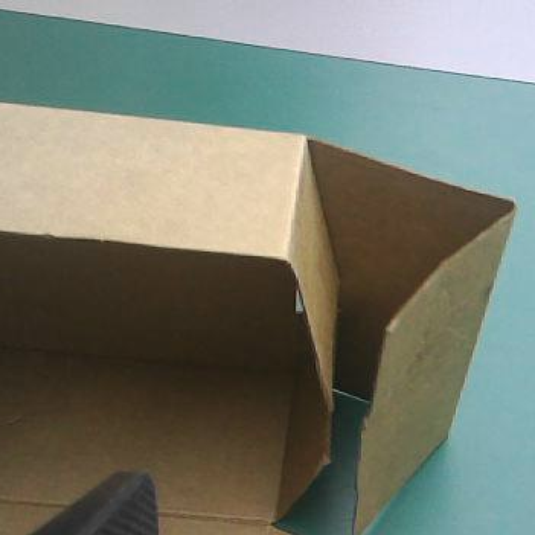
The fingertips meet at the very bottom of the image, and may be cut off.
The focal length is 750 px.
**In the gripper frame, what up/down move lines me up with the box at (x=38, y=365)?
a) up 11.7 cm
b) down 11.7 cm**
b

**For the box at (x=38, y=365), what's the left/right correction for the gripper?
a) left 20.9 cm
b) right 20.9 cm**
a

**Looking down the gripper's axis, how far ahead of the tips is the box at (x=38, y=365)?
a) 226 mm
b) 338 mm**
b

